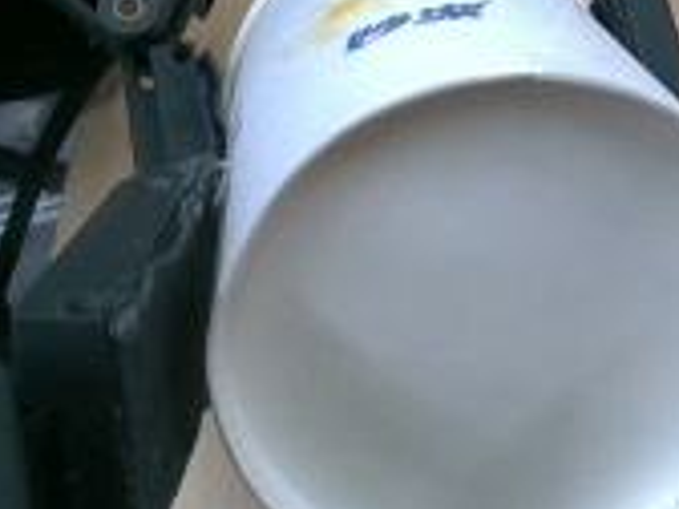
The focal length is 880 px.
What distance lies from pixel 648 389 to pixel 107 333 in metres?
0.049

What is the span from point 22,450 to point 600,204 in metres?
0.051

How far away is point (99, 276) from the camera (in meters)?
0.078

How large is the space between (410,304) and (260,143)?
2.1 cm

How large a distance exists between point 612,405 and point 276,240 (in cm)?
3.5

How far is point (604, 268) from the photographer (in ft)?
0.259

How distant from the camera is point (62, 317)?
7.2 cm

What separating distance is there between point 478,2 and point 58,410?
5.4 centimetres

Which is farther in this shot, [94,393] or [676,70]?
[676,70]

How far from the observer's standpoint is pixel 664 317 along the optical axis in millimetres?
80

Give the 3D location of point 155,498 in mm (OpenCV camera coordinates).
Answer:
(-16, 21, 81)

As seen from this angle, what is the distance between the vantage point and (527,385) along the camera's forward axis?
0.083 metres

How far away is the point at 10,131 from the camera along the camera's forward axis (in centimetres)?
144.8

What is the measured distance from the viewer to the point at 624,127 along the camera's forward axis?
0.073 metres

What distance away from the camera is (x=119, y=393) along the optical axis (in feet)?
0.239

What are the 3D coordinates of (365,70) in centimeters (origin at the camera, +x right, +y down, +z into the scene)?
(0.2, -1.7, 7.9)

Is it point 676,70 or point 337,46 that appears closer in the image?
point 337,46

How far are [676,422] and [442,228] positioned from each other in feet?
0.099

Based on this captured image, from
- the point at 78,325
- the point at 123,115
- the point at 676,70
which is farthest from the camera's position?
the point at 123,115

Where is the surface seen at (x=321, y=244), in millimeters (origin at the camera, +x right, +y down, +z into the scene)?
(-1, -1, 79)

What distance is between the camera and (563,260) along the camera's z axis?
79 millimetres

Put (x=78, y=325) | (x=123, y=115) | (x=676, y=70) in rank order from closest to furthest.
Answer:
(x=78, y=325) → (x=676, y=70) → (x=123, y=115)
